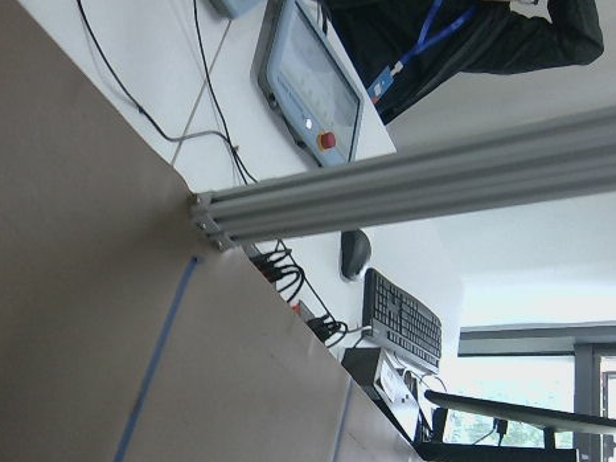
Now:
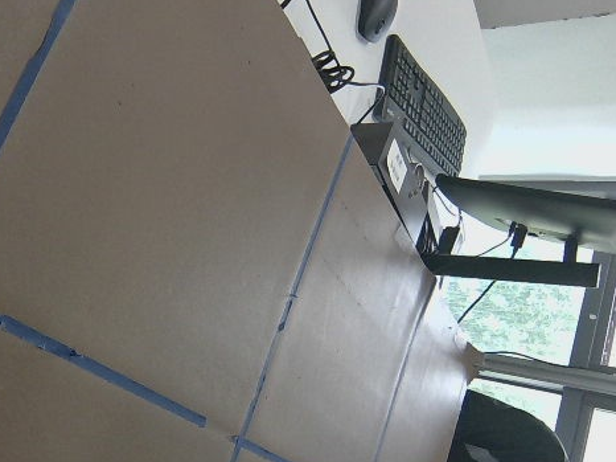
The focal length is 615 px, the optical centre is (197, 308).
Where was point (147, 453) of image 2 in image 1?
out of view
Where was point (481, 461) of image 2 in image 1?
out of view
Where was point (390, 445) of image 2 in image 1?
out of view
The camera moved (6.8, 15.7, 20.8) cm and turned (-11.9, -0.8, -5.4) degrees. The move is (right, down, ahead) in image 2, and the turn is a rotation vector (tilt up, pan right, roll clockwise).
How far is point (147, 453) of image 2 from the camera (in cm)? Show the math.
Same point in image 1: out of view, so can't triangulate
Depth by eye ≈ 54.4 cm
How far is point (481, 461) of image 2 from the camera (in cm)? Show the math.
Same point in image 1: out of view, so can't triangulate
Depth by eye ≈ 148.9 cm
